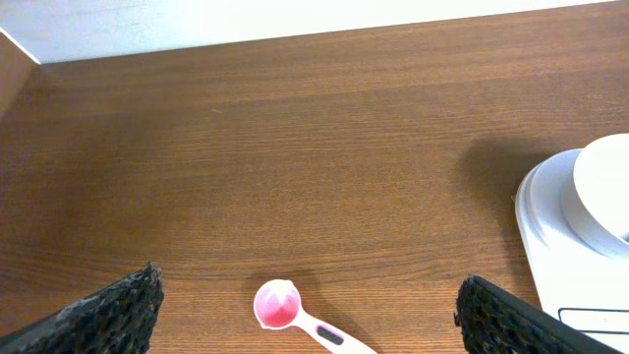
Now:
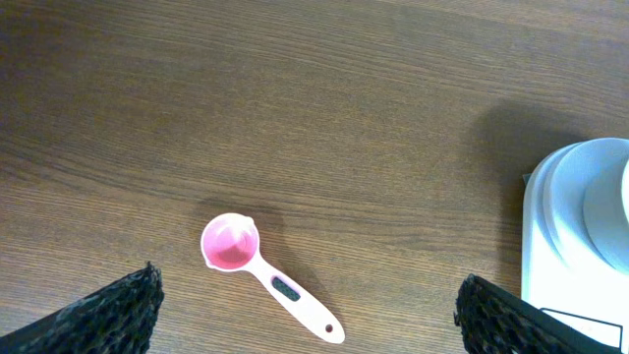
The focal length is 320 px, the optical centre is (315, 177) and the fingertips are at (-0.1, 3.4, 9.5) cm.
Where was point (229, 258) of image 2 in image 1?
[279, 318]
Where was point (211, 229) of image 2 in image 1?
[260, 296]
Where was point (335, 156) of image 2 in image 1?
[348, 218]
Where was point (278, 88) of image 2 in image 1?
[292, 175]
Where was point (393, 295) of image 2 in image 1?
[425, 325]
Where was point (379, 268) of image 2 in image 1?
[407, 303]
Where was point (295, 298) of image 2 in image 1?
[339, 342]
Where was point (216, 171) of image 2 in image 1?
[256, 250]
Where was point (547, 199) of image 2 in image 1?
[531, 210]
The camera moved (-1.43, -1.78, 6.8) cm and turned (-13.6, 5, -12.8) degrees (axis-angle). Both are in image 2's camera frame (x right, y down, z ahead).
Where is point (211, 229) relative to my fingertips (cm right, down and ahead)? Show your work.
In image 1: (260, 296)
Lens distortion: small
With the camera's turn undone = (260, 296) rotated by (13.6, -5, 12.8) degrees = (218, 200)
Disparity in y = 200 − 229 = -29 px
Pixels from centre = 200 − 177 = 23 px
Depth = (focal length × move down − pixels from centre × move ahead) / disparity = (320 × (-1.78) − 23 × 6.8) / (-29) = (-569.6 − 156.4) / (-29) = -726 / (-29) = 25.0 cm
Right of the camera = (x − centre x) × depth / focal length = (211 − 315) × 25.0 / 320 = -8.1 cm
Down from the camera = (y − centre y) × depth / focal length = (229 − 177) × 25.0 / 320 = 4.1 cm
From the fingertips = (right, down, depth) − fingertips = (-8.1, 4.1, 25.0) − (-0.1, 3.4, 9.5) = (-8.0, 0.7, 15.5) cm
Between the fingers? no
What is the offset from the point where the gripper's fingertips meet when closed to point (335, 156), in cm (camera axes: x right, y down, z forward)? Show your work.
In image 1: (348, 218)
Lens distortion: small
With the camera's turn undone = (348, 218) rotated by (13.6, -5, 12.8) degrees = (319, 145)
Disparity in x = 319 − 335 = -16 px
Pixels from centre = 319 − 315 = 4 px
Depth = (focal length × move right − pixels from centre × move ahead) / disparity = (320 × (-1.43) − 4 × 6.8) / (-16) = (-457.6 − 27.2) / (-16) = -484.8 / (-16) = 30.3 cm
Right of the camera = (x − centre x) × depth / focal length = (335 − 315) × 30.3 / 320 = 1.9 cm
Down from the camera = (y − centre y) × depth / focal length = (156 − 177) × 30.3 / 320 = -2.0 cm
From the fingertips = (right, down, depth) − fingertips = (1.9, -2.0, 30.3) − (-0.1, 3.4, 9.5) = (2.0, -5.4, 20.8) cm
Between the fingers? no
